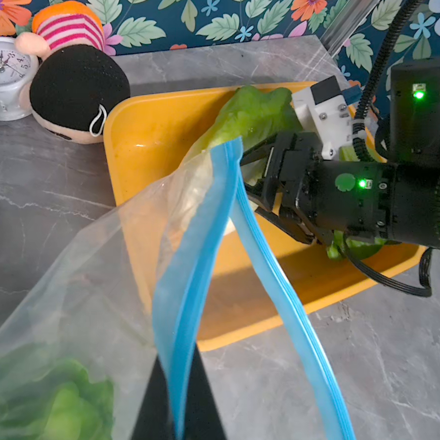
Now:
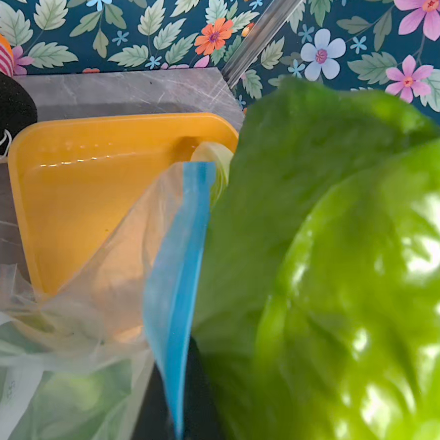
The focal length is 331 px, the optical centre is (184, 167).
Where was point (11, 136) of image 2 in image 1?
[106, 112]
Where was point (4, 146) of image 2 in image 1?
[99, 123]
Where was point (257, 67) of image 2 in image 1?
[366, 30]
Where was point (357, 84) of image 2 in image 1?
out of view
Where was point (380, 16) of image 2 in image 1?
out of view
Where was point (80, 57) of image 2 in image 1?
[168, 32]
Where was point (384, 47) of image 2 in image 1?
out of view
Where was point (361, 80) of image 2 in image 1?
out of view
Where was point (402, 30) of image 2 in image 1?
out of view
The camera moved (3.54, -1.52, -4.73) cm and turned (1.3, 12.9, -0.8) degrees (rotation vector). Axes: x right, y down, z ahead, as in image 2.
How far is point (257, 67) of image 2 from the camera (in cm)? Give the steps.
In image 1: (366, 30)
Lens distortion: small, but non-square pixels can throw off triangulation
Depth: about 75.0 cm
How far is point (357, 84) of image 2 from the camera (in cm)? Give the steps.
In image 1: out of view, so can't triangulate
Depth: about 59.0 cm
